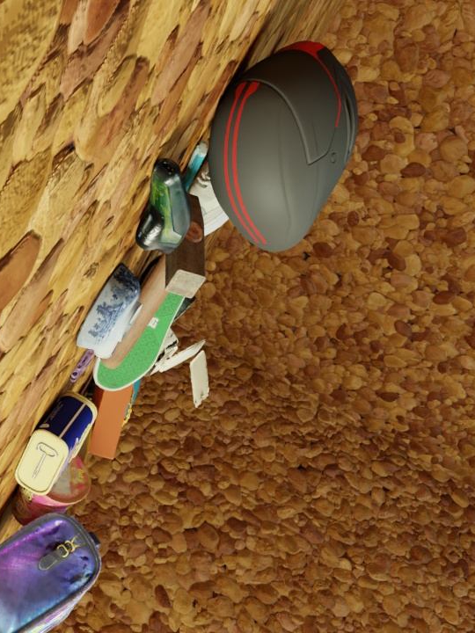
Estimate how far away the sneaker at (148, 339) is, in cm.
124.2
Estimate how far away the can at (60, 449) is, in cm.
107.8
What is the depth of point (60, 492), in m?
1.15
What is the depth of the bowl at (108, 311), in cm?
96.3
